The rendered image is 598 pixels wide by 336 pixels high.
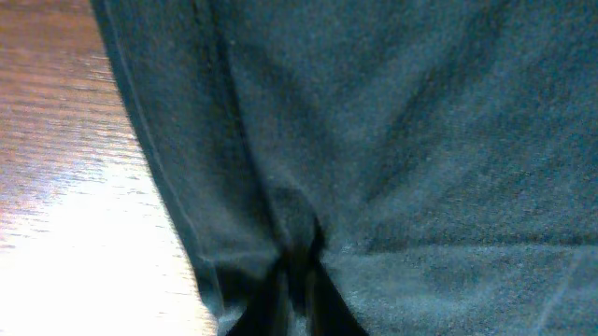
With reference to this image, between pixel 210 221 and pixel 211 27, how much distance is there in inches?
2.08

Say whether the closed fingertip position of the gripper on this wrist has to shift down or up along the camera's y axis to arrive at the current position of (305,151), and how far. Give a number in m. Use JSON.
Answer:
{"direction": "up", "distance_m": 0.038}

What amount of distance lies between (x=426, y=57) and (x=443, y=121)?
0.056 feet

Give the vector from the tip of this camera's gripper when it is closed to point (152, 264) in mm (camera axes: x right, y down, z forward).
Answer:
(-47, -2, 4)

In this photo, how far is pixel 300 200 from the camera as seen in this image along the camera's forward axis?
8.8cm

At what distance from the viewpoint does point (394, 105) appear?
0.08m

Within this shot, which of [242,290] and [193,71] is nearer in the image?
[193,71]

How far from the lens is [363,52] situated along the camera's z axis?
0.241ft

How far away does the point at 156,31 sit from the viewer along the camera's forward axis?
72mm

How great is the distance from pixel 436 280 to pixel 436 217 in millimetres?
22

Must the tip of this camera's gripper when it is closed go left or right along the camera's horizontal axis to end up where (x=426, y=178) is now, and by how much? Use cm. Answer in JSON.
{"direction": "right", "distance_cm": 3.6}

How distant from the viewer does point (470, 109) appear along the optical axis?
0.255 feet

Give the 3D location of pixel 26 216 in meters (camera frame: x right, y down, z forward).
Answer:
(-0.086, 0.015, 0.094)

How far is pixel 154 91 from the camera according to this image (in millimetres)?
77

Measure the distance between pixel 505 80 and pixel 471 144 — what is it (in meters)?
0.02

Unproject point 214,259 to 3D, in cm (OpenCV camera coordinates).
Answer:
(-2.7, 2.9, 9.5)

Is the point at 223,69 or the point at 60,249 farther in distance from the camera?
the point at 60,249

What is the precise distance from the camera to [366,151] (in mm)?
82

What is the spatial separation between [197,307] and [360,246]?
6.0cm

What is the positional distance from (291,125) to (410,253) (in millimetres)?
53

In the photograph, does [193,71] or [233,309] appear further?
[233,309]

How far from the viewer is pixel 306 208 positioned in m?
0.09

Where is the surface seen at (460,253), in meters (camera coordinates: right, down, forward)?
(0.048, 0.026, 0.091)

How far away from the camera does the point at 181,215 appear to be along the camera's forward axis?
0.09 meters

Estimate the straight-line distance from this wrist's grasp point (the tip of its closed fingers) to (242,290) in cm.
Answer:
1.9
